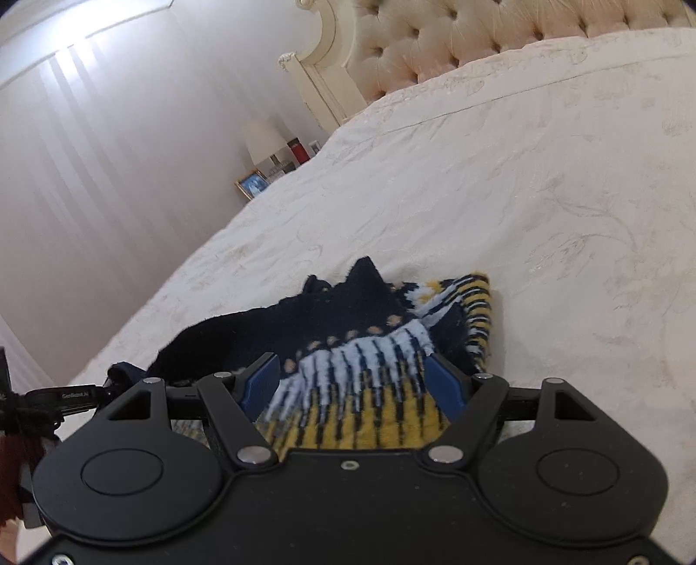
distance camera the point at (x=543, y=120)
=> 35.8 cm
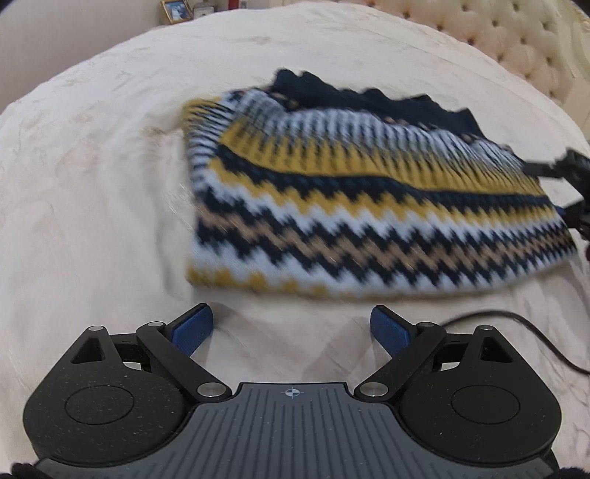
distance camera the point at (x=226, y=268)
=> 12.2 cm
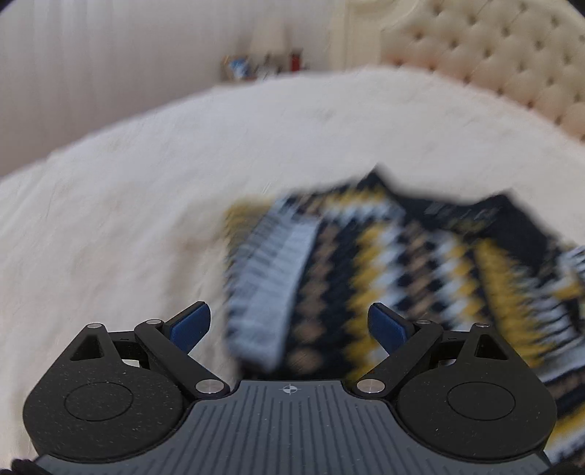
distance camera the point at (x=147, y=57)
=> 85.3 cm
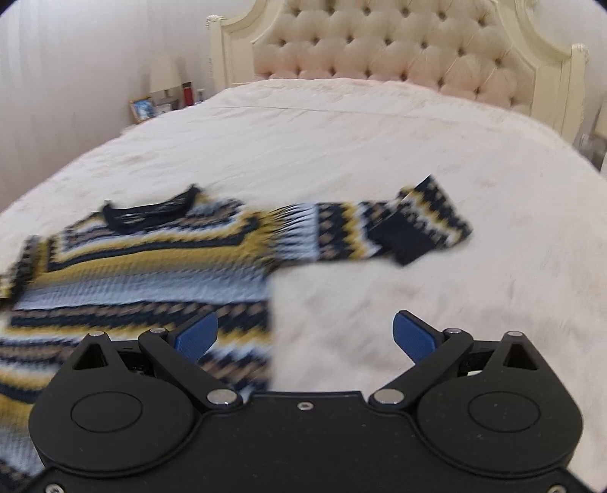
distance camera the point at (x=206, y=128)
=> 65.6 cm
